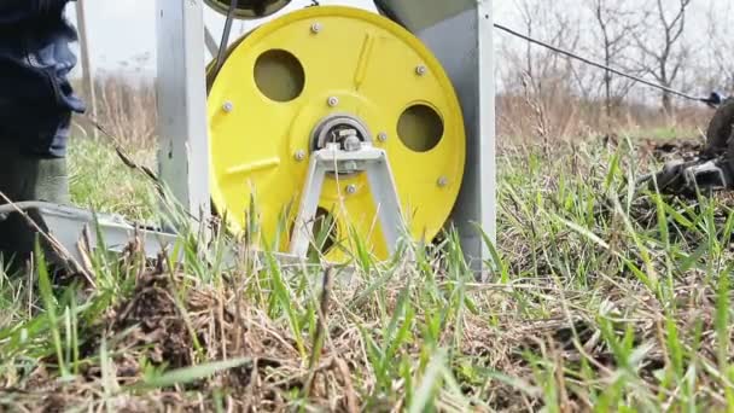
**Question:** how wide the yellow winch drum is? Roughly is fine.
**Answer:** about 0.4m

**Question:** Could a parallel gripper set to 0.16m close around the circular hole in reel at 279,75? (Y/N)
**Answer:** Y

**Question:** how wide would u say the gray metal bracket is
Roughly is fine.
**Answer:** about 0.2m

